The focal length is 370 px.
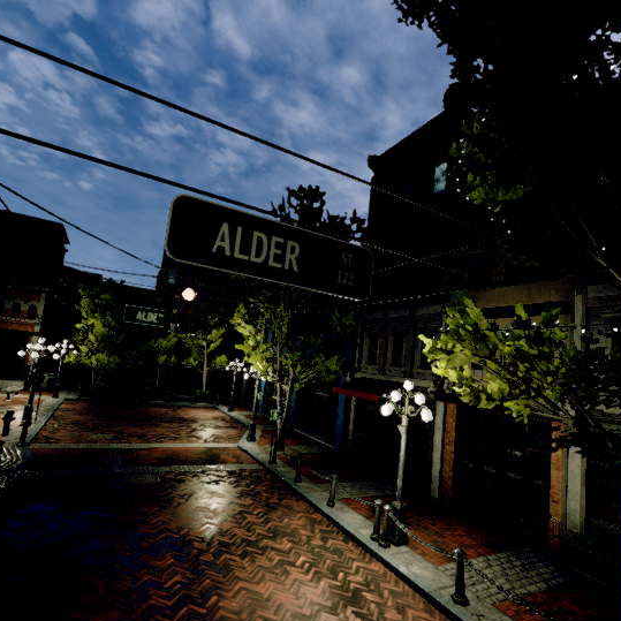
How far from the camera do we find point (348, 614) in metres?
5.88

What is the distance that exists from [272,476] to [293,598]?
21.6 feet

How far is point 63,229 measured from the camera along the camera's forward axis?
2949cm

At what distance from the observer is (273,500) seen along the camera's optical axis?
1037cm

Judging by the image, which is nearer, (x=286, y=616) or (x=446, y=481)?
(x=286, y=616)

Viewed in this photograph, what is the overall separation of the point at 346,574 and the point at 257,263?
7028 mm

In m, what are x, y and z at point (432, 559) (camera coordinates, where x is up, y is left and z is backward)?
(-5.33, -2.61, -7.82)

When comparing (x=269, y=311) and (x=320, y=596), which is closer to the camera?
(x=320, y=596)

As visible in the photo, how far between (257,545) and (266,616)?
7.29 feet

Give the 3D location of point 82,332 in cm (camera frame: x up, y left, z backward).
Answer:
(-136, 1463, -2322)

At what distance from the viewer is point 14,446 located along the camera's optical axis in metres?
12.1

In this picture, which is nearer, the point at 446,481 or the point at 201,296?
the point at 201,296

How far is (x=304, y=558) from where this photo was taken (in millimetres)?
7452

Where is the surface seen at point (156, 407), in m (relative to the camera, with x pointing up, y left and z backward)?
(-6.49, 10.44, -24.43)

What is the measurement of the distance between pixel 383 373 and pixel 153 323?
954 cm

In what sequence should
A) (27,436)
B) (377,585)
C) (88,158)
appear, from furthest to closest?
(27,436) > (377,585) > (88,158)

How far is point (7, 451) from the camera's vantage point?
11.6 m

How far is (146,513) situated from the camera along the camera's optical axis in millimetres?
8624

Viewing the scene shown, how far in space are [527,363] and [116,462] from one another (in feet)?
40.9

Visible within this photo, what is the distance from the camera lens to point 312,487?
37.5 ft

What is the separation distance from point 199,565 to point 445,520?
267 inches

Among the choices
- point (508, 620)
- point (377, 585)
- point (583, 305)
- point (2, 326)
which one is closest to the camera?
point (508, 620)

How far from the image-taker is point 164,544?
7332 millimetres
